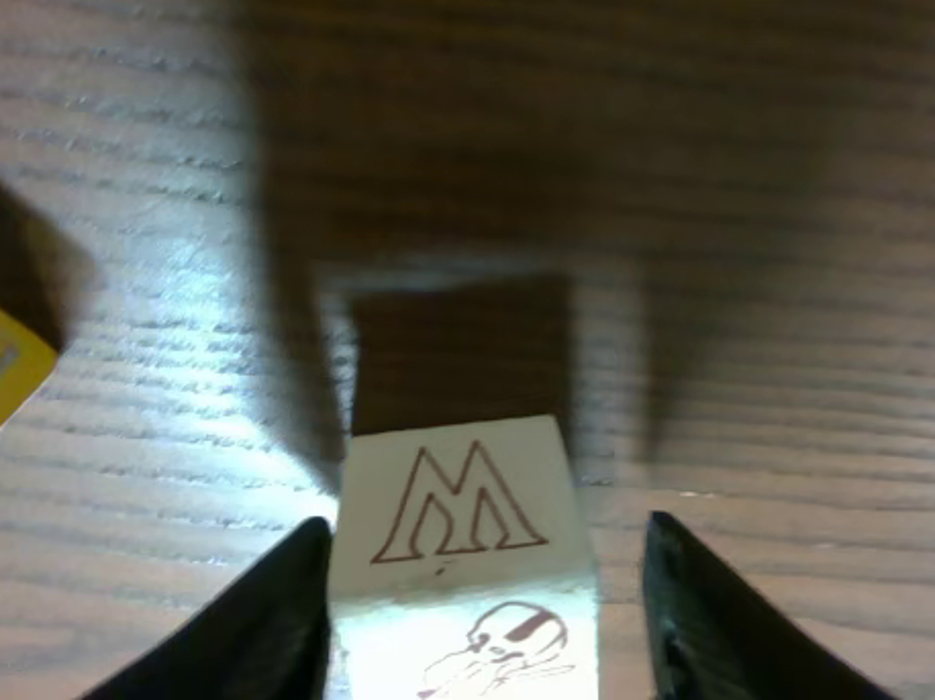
Input: Estimate the gripper-frame move that brings the fingertips to the block at (464,568). (in mm) Roughly is fine.
Output: Approximately 1 mm to the left, 15 mm up and 14 mm back.
